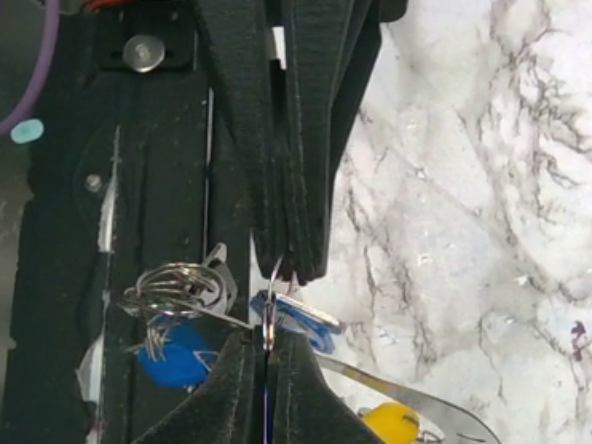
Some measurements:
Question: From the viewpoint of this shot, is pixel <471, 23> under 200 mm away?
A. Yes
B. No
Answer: B.

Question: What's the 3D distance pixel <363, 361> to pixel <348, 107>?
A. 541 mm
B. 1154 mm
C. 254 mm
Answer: C.

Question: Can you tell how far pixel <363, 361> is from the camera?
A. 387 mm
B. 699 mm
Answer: A.

